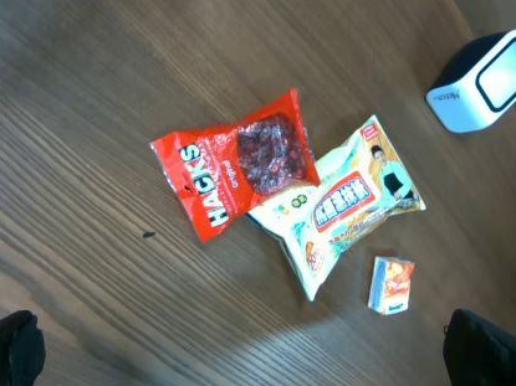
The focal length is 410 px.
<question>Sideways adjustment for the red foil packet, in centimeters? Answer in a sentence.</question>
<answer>The TCP must translate sideways to align with the red foil packet, by 1.3 cm left.</answer>
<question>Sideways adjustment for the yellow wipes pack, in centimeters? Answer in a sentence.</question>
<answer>The TCP must translate sideways to align with the yellow wipes pack, by 8.8 cm right.</answer>
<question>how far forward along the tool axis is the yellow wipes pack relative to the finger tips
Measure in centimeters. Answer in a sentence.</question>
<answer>The fingertips would draw level with the yellow wipes pack after a forward move of 33.8 cm.</answer>
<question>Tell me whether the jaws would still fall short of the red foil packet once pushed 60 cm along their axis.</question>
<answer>no</answer>
